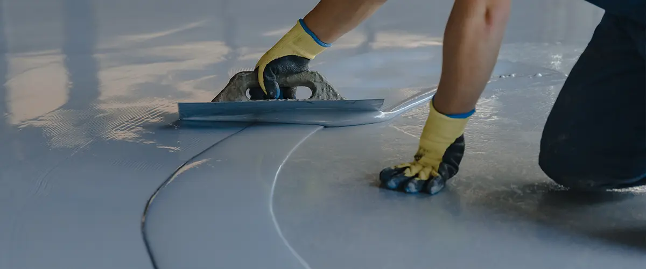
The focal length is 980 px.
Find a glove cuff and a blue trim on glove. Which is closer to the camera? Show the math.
Glove cuff: at (297, 44), depth ≈ 239.1 cm
Blue trim on glove: at (455, 115), depth ≈ 194.0 cm
Compare the depths: 194.0 < 239.1
Closer: blue trim on glove
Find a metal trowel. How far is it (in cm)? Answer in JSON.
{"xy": [253, 110], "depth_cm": 238.1}
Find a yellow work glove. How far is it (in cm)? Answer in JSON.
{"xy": [430, 156], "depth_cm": 200.0}
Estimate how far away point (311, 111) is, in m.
2.391
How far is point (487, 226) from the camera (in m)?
1.847
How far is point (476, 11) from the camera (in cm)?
185.4
